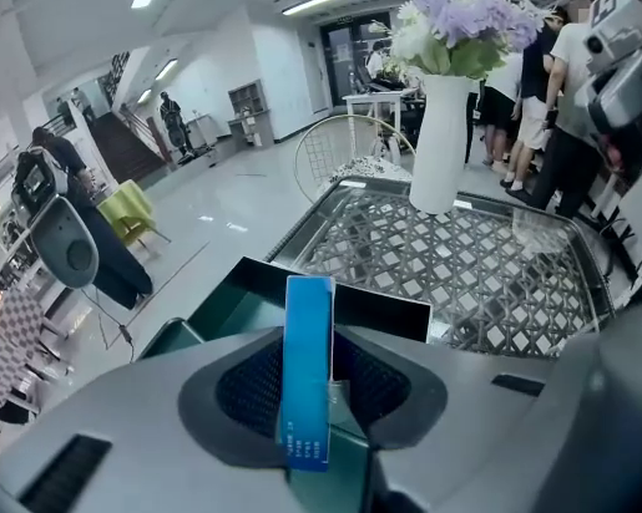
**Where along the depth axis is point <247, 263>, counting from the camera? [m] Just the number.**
0.243

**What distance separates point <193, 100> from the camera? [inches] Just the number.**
116.2

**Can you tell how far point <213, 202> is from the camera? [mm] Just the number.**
2001

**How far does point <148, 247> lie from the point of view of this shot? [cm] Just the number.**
162.4

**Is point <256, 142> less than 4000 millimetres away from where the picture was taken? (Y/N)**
Y

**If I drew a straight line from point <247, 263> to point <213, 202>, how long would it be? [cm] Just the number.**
221.5

